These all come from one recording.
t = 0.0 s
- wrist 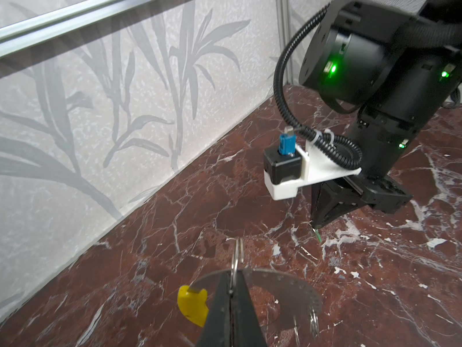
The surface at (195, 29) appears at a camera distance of 53.7 centimetres.
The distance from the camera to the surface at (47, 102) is 39.2 centimetres.
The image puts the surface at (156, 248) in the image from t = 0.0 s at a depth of 43.7 centimetres.
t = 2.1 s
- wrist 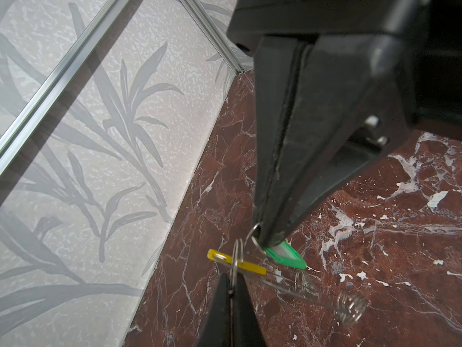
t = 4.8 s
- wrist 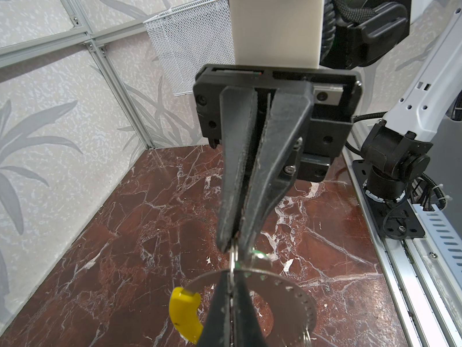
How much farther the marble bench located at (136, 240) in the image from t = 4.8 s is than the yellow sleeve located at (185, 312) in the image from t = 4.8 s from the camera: 37.4 centimetres.
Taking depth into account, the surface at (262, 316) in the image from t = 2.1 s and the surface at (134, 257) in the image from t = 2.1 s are 40.6 centimetres apart.
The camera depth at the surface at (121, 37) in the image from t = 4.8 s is 58.9 centimetres.
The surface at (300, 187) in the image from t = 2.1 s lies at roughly 7.3 centimetres from the camera.
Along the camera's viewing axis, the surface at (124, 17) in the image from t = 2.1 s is 52.1 centimetres out.
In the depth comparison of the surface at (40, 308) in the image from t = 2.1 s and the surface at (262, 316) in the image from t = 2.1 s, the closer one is the surface at (262, 316) in the image from t = 2.1 s.
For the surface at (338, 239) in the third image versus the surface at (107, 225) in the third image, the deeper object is the surface at (107, 225) in the third image.
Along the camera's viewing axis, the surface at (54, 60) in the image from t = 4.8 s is 53.5 centimetres out.
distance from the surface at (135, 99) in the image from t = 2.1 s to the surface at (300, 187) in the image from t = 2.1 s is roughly 59.7 centimetres
